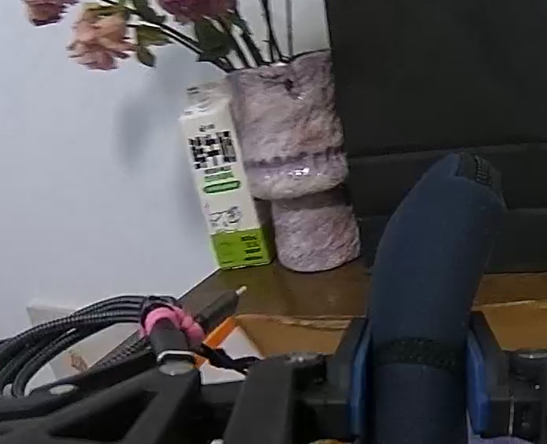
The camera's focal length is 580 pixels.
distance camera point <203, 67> 81.2 cm
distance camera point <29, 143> 111.8 cm
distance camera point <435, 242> 13.3 cm
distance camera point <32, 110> 107.5 cm
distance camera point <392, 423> 10.7 cm
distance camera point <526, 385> 9.1 cm
